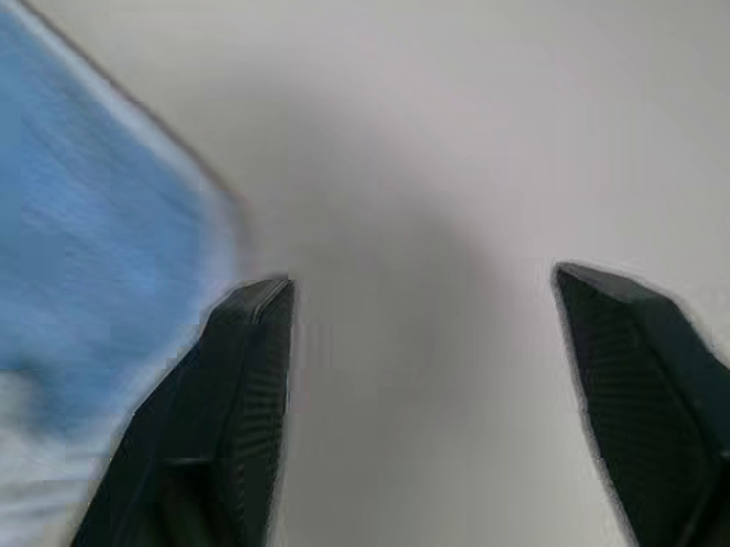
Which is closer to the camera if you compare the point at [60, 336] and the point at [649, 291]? the point at [649, 291]
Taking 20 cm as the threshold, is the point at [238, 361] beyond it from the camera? no
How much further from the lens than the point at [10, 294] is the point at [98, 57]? around 3.0 cm
